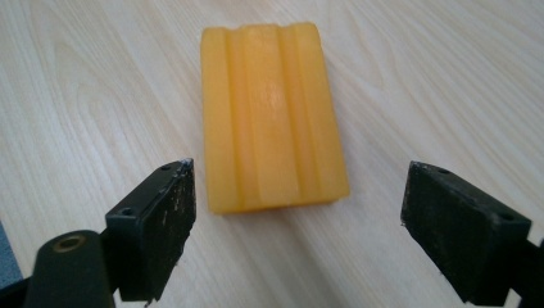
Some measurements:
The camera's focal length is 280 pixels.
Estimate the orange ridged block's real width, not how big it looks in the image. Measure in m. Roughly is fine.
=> 0.07
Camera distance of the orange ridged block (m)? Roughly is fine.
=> 0.15
